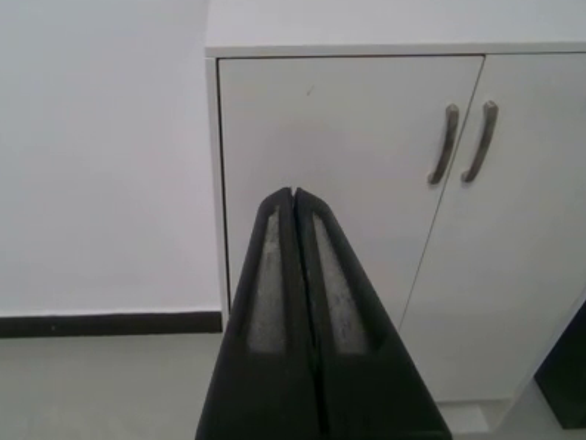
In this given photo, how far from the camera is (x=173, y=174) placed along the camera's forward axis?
2.506ft

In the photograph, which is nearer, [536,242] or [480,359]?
[536,242]

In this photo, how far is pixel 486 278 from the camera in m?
0.610

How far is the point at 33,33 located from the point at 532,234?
660mm

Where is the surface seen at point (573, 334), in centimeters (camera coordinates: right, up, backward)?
(47.8, -19.7, -86.3)

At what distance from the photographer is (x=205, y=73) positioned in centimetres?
38.9

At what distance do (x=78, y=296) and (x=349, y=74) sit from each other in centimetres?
74.4

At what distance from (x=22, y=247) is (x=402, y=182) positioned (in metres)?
0.683

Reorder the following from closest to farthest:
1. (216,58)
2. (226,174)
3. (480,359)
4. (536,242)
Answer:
(216,58) → (226,174) → (536,242) → (480,359)

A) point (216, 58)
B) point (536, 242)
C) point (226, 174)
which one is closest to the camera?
point (216, 58)

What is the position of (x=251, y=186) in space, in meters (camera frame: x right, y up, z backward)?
(-0.042, 0.032, -0.472)

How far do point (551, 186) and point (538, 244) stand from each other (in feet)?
0.272

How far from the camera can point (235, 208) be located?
487 mm

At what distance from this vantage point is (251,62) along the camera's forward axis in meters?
0.391

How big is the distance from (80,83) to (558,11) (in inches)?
22.61

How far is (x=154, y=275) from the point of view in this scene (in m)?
0.905

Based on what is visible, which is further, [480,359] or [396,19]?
[480,359]

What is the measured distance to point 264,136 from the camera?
0.437 metres

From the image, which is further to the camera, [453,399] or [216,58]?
[453,399]

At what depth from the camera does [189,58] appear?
2.116 feet

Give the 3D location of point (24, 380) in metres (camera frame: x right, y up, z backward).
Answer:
(-0.535, -0.318, -0.912)

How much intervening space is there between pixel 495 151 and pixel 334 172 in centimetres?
15.9

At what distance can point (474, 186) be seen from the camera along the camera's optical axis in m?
0.516
